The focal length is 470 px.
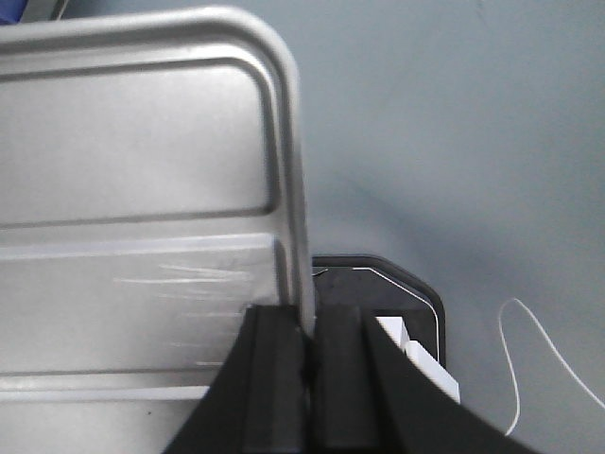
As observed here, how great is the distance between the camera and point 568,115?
3.262ft

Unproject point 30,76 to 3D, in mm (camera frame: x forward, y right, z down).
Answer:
(113, -65, -32)

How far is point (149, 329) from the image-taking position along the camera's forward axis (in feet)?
0.395

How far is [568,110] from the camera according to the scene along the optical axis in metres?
0.994

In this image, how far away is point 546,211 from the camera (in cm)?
97.9

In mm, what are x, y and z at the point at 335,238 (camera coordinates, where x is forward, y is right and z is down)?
(963, 68, 57)

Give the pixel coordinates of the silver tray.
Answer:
[143,189]

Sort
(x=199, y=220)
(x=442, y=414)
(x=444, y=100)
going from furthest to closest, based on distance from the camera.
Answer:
(x=444, y=100), (x=199, y=220), (x=442, y=414)

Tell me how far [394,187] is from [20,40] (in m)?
0.892

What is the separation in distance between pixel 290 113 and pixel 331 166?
887 mm

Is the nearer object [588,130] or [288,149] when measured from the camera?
[288,149]

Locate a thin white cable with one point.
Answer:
[550,344]

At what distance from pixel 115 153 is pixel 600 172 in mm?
782

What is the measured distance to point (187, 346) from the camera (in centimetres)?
12.1

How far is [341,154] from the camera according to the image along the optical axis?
98.4 cm

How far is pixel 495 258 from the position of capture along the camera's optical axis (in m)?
0.946

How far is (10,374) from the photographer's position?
12.8 centimetres

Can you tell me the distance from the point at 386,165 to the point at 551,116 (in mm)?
386

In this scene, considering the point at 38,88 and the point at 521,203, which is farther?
the point at 521,203
